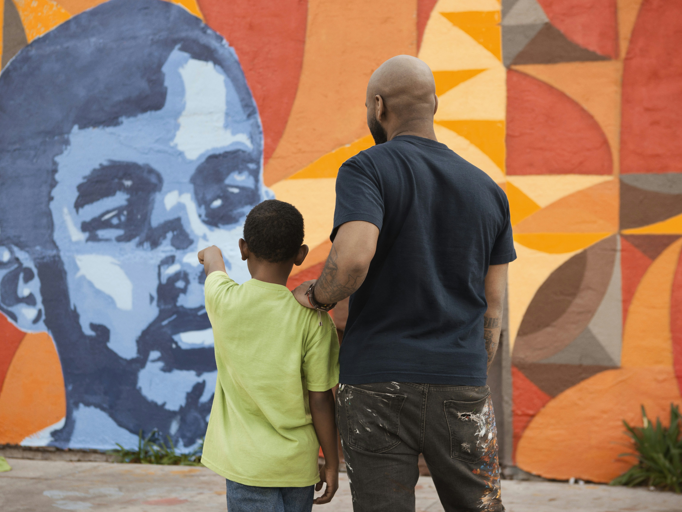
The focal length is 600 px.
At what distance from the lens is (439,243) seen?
1.69 metres

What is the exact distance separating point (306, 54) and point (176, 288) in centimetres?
188

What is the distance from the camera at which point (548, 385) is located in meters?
3.72

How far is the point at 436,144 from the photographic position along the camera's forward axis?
179 centimetres

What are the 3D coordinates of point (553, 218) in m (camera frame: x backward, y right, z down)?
(-3.80, 1.34, -0.24)

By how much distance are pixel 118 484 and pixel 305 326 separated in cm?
252

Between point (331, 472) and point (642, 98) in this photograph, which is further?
point (642, 98)

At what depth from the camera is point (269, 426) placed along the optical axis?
178 cm

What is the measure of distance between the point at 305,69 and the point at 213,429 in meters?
2.97

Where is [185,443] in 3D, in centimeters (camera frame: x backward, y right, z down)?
(-411, -108, 130)

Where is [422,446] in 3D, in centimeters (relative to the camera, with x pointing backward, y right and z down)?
(-162, 22, 51)

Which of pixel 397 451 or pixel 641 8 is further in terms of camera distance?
pixel 641 8

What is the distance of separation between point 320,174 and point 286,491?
8.58 feet

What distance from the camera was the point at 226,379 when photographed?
6.06 ft

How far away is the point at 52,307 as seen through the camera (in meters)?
4.39

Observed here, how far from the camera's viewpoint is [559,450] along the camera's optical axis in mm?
3675

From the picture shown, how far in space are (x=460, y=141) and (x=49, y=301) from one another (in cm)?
318

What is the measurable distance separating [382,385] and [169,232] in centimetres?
301

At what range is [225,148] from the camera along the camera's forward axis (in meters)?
4.23

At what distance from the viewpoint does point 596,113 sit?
3789 millimetres

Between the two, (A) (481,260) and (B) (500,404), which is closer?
(A) (481,260)
